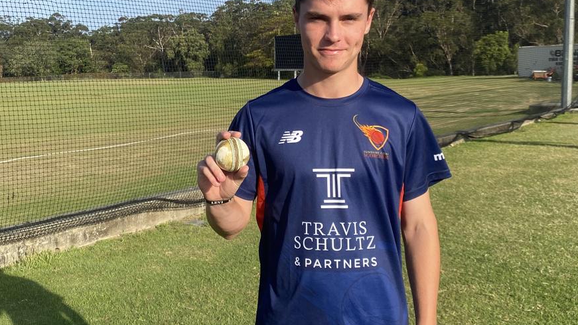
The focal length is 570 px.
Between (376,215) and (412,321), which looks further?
(412,321)

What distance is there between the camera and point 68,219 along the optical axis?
5479 mm

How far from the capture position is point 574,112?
1454 centimetres

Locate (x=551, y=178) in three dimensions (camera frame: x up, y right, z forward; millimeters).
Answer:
(-212, 3451, 7624)

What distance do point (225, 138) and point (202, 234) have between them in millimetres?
4271

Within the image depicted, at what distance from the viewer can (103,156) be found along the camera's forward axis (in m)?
12.1

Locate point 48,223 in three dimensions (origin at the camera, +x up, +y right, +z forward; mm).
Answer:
(-569, -2253, 5324)

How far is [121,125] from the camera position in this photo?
18681 mm

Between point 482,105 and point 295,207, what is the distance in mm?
13028

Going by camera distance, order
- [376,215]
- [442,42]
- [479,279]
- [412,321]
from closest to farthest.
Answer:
[376,215]
[412,321]
[479,279]
[442,42]

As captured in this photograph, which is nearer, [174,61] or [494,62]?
[174,61]

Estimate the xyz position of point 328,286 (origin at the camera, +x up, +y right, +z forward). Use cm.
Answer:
(-36, 12, 168)

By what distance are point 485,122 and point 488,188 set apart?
5835mm

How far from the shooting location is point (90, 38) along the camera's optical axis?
719 cm

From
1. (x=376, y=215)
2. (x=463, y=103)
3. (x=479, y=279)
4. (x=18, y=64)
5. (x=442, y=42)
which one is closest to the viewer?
(x=376, y=215)

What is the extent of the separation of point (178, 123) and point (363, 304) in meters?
16.4

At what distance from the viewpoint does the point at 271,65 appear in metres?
7.84

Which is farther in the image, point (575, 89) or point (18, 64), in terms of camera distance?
point (575, 89)

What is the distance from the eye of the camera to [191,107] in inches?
521

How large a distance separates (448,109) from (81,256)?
10.6 meters

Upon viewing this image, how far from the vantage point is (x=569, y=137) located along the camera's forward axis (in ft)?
35.7

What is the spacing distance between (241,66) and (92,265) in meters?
3.88

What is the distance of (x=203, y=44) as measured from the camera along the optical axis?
24.6 feet
